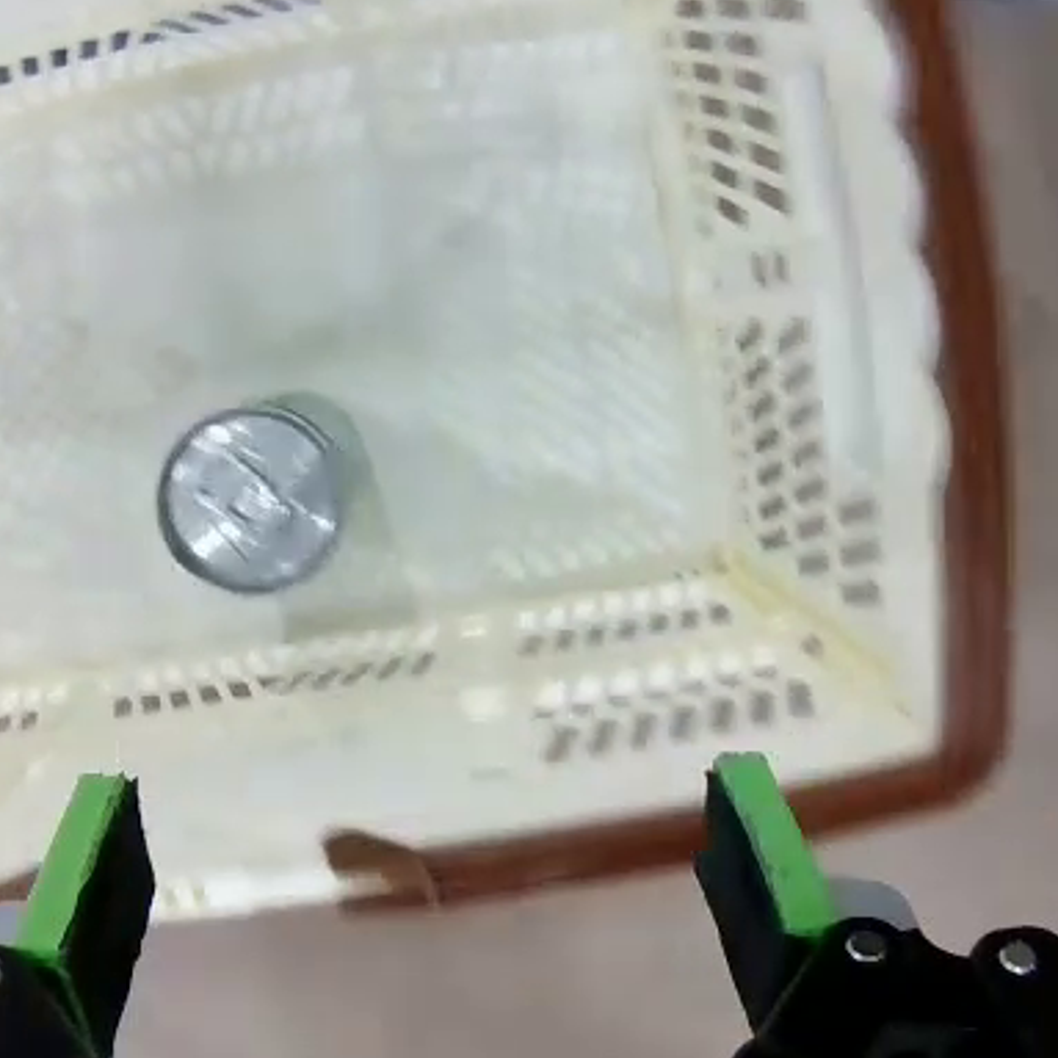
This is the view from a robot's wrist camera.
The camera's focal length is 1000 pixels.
Width across the can @ (255, 490), please. A rough figure will do.
53mm

